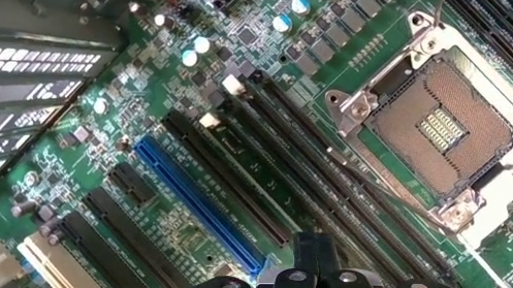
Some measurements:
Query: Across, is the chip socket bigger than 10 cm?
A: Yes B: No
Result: B
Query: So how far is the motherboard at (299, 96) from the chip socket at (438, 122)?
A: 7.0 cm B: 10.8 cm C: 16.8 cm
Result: A
